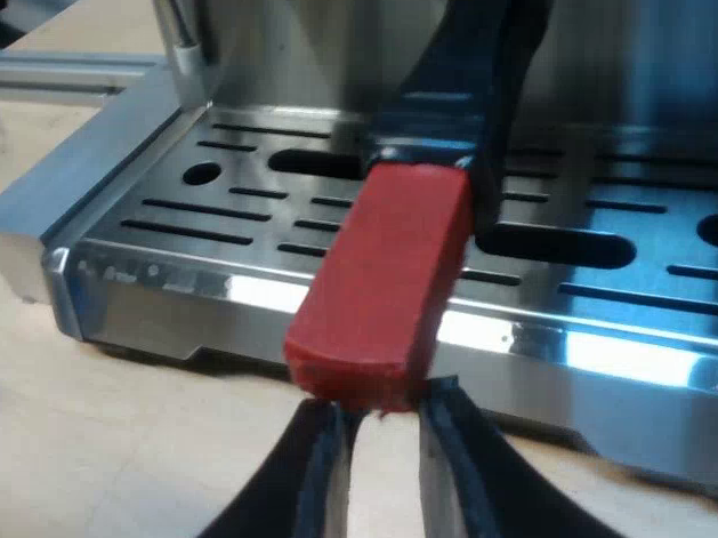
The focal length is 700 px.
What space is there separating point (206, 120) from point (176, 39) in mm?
46

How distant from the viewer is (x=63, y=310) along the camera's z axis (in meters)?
0.309

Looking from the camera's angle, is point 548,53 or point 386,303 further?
point 548,53

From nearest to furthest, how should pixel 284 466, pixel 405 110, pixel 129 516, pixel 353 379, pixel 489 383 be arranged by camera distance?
pixel 284 466, pixel 353 379, pixel 405 110, pixel 489 383, pixel 129 516

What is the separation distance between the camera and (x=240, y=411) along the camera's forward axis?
0.296 meters

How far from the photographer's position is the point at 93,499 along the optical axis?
0.276m

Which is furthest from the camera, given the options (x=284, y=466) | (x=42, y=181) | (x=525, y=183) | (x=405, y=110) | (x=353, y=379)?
(x=42, y=181)

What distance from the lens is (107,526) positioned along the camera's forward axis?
0.266 m

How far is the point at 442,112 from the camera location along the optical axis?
0.510 ft

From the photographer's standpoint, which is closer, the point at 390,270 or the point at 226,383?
the point at 390,270

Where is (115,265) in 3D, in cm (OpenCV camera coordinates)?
(-10.1, -0.1, 29.4)

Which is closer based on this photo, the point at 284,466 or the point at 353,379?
the point at 284,466

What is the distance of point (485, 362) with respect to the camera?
0.228 metres

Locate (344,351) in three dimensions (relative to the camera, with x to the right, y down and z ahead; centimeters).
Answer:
(-0.2, 1.3, 11.0)

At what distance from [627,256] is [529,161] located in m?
0.065

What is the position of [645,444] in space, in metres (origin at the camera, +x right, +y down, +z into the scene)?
(0.091, 0.056, 0.220)

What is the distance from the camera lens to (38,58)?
1.896 feet

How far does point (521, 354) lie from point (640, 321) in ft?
0.132

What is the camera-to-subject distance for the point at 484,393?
235 millimetres

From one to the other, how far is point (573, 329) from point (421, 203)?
11.2 cm

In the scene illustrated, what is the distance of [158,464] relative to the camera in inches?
11.16

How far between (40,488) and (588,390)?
0.217 metres

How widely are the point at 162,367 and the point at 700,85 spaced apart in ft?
0.842
